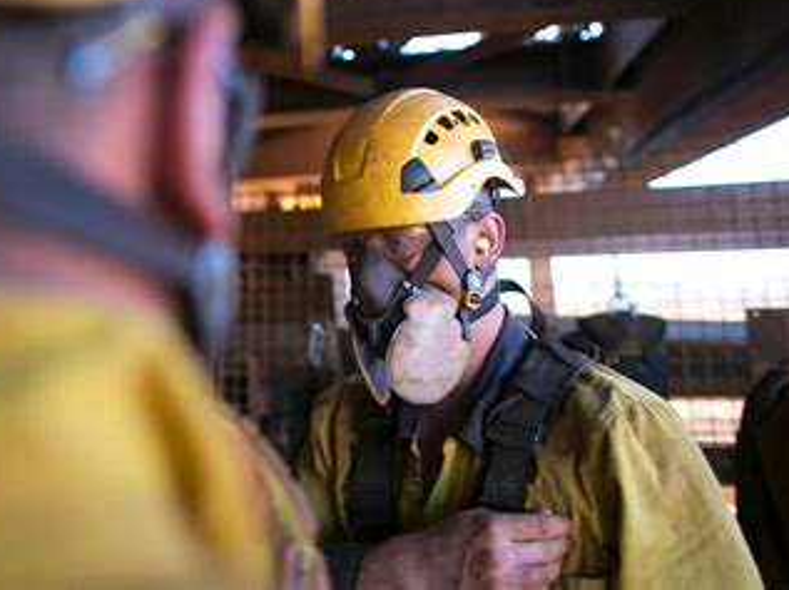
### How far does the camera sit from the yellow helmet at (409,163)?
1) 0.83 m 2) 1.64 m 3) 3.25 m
2

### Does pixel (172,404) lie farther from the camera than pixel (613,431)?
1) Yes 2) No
2

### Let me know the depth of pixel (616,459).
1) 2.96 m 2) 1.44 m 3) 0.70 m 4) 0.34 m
2

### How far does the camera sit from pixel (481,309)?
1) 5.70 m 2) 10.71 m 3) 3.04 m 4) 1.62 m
4

